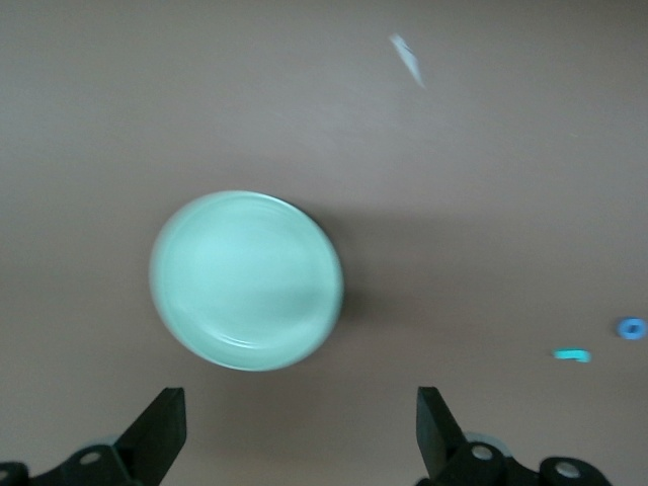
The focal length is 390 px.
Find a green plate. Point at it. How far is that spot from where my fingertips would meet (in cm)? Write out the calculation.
Where the fingertips would meet: at (302, 395), depth: about 16.4 cm
Green plate: at (246, 272), depth: about 43.9 cm
Forward = object depth - fingertip depth = 43.9 - 16.4 = 27.5 cm
Right of the fingertips: about -8.0 cm
Down from the fingertips: about -3.4 cm
Distance = sqrt(forward^2 + right^2 + down^2) = sqrt(27.5^2 + (-8.0)^2 + (-3.4)^2) = 28.8 cm
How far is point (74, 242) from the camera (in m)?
0.446
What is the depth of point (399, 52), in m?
0.389
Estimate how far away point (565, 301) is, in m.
0.432
